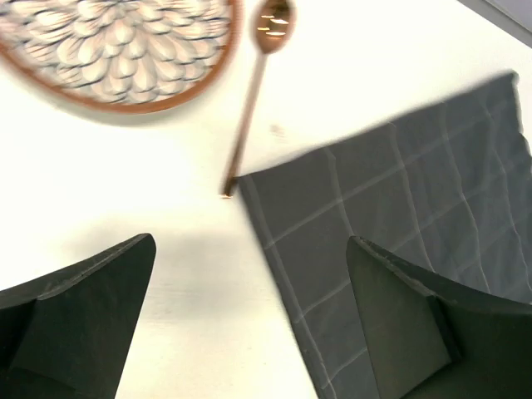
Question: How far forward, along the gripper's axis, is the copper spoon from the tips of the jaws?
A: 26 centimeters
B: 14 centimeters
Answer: A

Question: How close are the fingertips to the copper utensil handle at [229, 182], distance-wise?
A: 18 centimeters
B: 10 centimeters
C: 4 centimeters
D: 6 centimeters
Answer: A

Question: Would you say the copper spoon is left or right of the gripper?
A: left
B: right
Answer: B

